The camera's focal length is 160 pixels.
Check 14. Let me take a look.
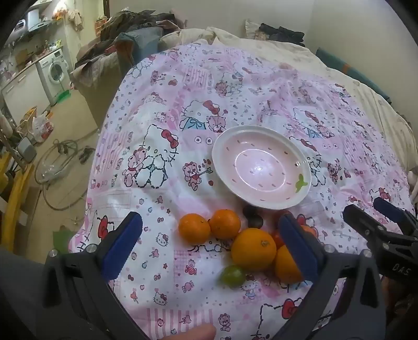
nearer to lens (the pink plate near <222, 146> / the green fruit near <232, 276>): the green fruit
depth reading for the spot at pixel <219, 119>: 36.3 centimeters
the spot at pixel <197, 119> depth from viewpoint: 35.5 centimeters
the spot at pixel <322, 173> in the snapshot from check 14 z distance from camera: 30.0 centimeters
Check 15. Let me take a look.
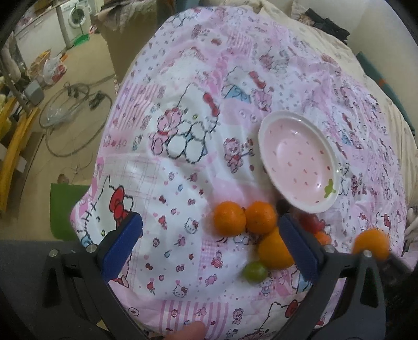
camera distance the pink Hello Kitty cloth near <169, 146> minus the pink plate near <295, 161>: -6.2 centimeters
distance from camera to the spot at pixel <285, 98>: 30.8 centimeters
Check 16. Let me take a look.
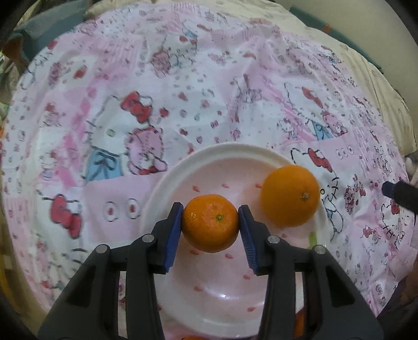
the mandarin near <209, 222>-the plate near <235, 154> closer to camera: the mandarin
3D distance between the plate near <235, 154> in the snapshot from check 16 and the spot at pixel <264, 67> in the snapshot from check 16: 24.4 centimeters
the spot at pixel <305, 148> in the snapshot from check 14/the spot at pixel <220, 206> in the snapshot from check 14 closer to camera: the spot at pixel <220, 206> in the snapshot from check 14
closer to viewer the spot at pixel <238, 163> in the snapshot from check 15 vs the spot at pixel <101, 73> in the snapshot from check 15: the spot at pixel <238, 163> in the snapshot from check 15
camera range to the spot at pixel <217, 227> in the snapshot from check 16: 10.0 centimeters
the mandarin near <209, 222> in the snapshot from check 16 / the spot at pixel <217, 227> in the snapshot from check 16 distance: 0.6 centimeters
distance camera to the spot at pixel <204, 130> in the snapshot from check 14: 33.3 centimeters
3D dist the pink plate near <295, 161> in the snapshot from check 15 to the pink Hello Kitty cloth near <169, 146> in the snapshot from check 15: 22.0 centimeters
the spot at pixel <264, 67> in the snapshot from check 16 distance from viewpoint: 28.2 centimeters
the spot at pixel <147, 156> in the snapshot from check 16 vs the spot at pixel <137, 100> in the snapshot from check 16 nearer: the spot at pixel <147, 156> in the snapshot from check 16
